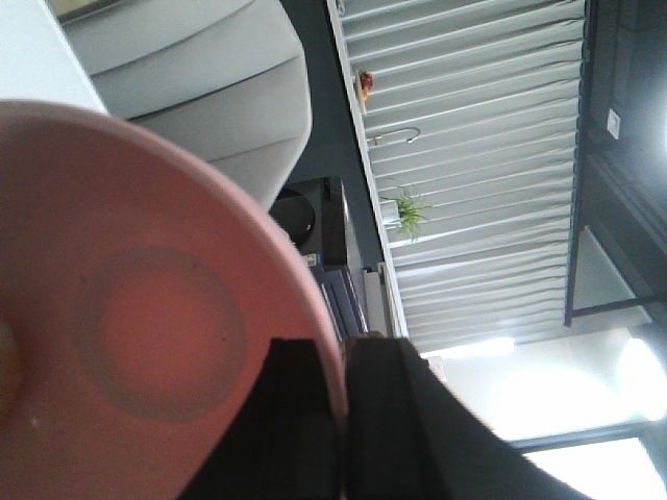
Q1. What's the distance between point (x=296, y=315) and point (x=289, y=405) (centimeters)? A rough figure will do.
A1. 5 centimeters.

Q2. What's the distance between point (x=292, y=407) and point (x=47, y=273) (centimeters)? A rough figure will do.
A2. 10 centimeters.

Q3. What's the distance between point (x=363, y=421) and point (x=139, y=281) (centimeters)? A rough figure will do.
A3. 10 centimeters.

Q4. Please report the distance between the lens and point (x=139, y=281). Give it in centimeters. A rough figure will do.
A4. 16 centimeters.

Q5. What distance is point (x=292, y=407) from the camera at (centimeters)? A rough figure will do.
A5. 9 centimeters.

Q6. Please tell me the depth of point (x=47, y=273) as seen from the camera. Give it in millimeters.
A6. 154 millimeters.

